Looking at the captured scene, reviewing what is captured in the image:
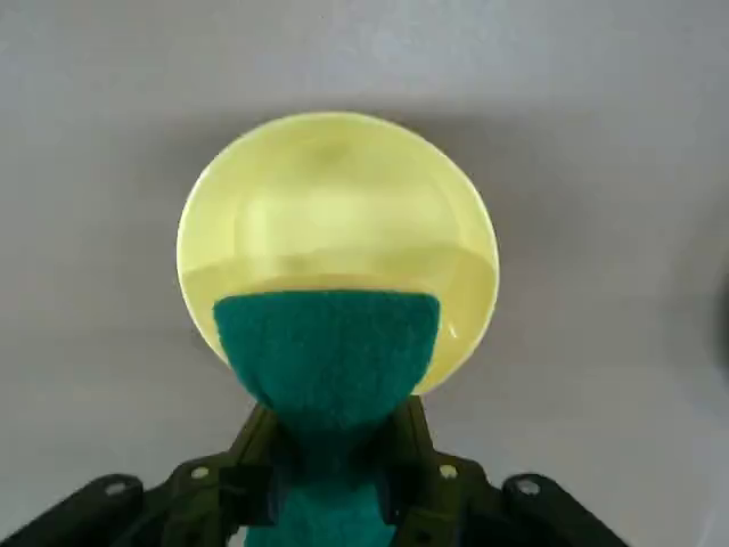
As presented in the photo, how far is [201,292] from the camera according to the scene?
0.569 ft

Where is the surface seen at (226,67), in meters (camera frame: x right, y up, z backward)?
(-0.058, 0.085, -0.178)

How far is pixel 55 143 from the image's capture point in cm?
19.3

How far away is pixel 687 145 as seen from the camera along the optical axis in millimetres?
179

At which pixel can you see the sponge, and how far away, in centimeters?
(326, 365), 11.6 centimeters

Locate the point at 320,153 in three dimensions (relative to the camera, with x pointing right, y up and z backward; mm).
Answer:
(-20, 52, -182)

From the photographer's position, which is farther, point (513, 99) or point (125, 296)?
point (125, 296)

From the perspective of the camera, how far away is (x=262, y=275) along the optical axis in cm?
20.5

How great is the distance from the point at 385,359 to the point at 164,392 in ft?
0.587

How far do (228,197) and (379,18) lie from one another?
3.56 inches

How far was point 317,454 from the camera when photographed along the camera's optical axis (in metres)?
0.120

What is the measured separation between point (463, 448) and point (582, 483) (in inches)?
2.92

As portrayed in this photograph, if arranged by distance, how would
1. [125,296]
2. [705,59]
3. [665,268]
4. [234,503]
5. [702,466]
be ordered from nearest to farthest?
[234,503] → [705,59] → [665,268] → [125,296] → [702,466]

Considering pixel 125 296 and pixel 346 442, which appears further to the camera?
pixel 125 296

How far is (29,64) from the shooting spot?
0.181 meters

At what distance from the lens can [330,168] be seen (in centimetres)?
18.6

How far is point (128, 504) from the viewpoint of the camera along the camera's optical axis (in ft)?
0.294

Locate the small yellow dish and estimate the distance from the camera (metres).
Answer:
(340, 218), 0.195 metres

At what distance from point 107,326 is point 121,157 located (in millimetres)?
90
